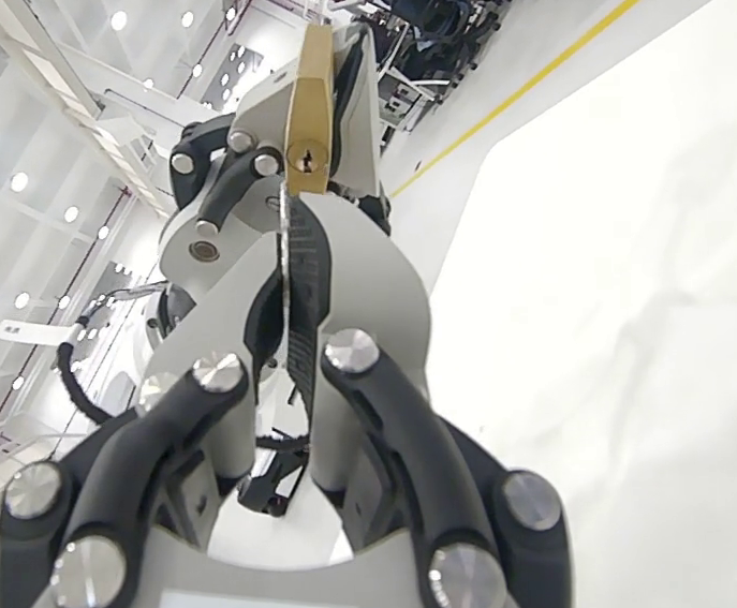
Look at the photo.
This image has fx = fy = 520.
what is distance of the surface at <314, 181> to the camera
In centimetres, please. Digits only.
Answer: 17
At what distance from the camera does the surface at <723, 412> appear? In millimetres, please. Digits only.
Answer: 290
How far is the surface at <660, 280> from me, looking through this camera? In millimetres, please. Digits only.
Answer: 360
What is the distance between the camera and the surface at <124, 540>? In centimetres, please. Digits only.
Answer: 7
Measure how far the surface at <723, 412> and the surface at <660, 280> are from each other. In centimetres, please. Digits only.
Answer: 10
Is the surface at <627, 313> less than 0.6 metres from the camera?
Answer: yes
